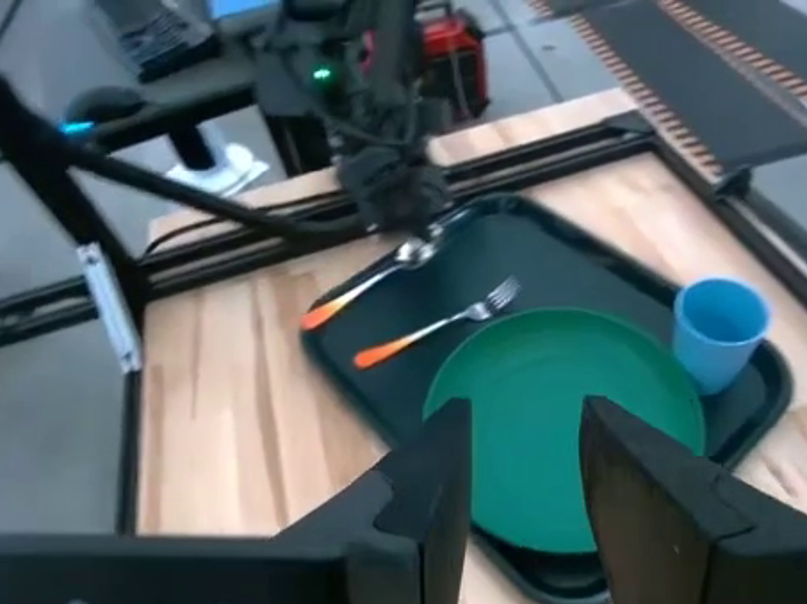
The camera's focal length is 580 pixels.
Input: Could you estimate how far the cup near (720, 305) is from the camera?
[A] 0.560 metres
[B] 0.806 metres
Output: A
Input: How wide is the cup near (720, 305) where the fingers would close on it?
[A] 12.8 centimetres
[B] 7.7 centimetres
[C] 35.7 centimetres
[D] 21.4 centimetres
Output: B
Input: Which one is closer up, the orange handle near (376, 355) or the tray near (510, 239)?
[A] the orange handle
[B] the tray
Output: A
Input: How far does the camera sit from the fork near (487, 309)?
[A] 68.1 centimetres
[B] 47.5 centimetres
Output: A
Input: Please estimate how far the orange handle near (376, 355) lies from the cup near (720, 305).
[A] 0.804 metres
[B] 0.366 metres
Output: B
